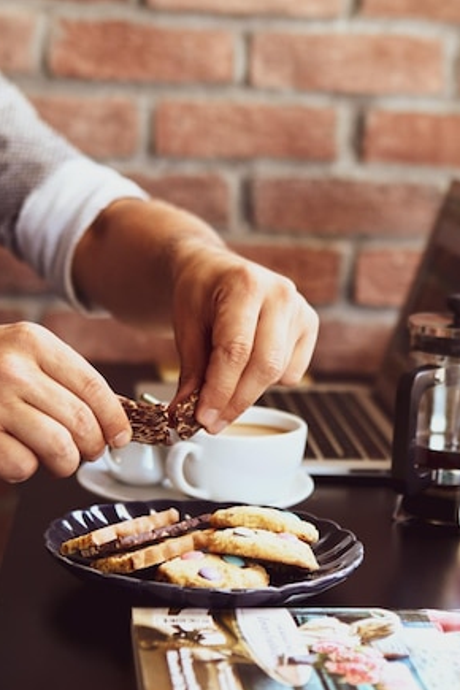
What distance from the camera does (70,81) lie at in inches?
62.8

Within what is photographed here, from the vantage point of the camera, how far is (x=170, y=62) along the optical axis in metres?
1.59

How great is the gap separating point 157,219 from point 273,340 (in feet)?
1.29

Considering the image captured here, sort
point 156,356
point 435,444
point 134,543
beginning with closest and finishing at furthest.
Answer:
1. point 134,543
2. point 435,444
3. point 156,356

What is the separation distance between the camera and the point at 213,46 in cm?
159

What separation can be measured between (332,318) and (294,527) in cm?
80

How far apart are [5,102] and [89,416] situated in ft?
2.23

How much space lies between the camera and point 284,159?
1.63m

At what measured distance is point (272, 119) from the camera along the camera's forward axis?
63.6 inches

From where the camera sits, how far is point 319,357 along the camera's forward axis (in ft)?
5.52

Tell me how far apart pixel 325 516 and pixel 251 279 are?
0.66ft

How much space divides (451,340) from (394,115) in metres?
0.65

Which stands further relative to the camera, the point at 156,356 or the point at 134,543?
the point at 156,356

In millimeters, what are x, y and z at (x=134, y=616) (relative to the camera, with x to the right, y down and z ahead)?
(-56, 160, 791)

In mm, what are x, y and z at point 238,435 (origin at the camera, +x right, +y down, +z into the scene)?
(7, 74, 1102)

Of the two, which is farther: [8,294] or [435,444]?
[8,294]

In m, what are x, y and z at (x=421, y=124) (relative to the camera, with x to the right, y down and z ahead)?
(0.23, -0.27, 1.63)

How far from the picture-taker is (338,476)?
116 cm

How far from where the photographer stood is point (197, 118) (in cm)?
161

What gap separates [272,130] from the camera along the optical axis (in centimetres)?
162

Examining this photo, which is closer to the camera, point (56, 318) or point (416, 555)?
point (416, 555)

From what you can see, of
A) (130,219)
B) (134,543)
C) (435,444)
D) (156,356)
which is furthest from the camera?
(156,356)

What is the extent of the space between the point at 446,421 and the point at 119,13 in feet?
2.35
